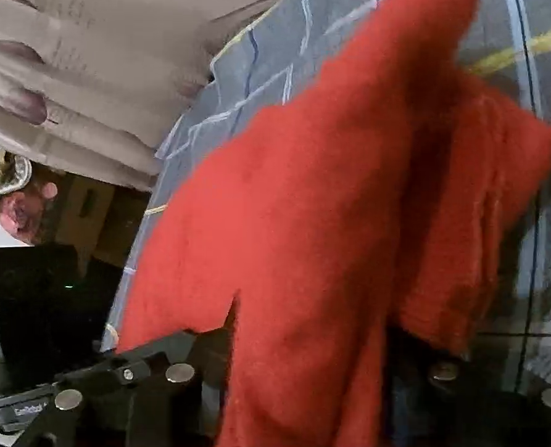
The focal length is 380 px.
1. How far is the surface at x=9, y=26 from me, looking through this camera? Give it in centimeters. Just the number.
47.0
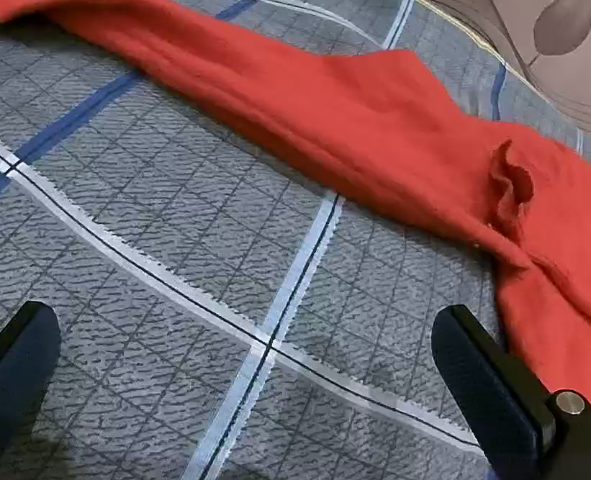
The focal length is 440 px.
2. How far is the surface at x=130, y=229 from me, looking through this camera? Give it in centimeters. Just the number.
13.8
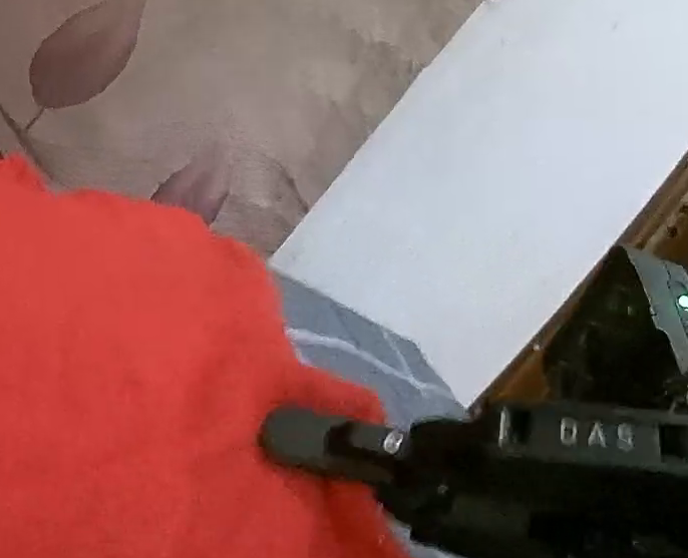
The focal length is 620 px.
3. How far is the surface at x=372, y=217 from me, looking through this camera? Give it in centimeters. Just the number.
55.8
